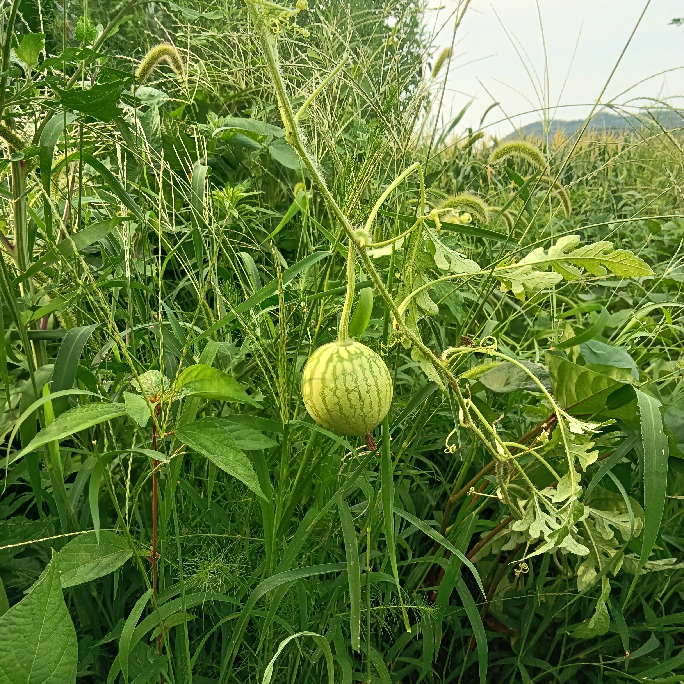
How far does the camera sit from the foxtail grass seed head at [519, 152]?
86.7 cm
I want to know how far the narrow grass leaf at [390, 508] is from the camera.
63.0 cm
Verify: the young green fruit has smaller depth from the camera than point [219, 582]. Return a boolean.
true
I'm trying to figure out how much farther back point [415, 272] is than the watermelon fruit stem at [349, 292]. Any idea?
9.5 cm
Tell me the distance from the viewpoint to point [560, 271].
61.3 cm
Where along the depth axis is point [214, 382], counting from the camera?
62.8 cm
